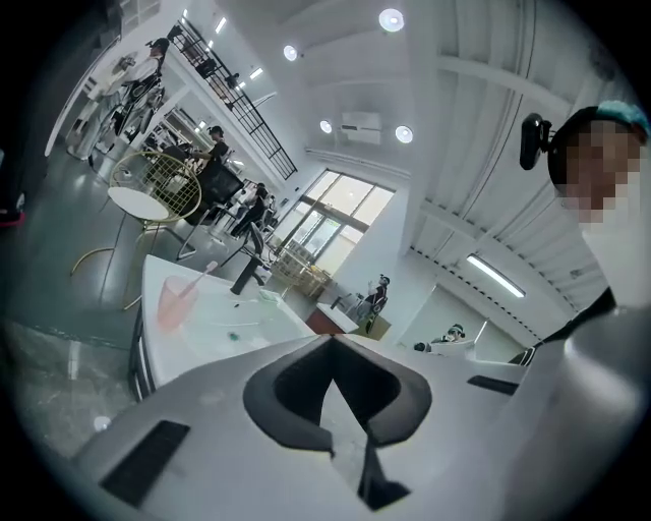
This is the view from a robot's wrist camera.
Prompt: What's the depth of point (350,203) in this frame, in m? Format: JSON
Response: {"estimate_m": 4.84}

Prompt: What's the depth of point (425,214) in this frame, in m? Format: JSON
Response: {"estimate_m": 2.04}

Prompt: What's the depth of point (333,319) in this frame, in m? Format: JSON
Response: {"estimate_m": 1.39}

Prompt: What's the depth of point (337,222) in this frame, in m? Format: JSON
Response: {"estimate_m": 4.76}

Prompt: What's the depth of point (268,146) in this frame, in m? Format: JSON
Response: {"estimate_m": 4.39}

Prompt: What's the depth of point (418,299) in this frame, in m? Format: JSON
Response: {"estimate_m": 3.22}

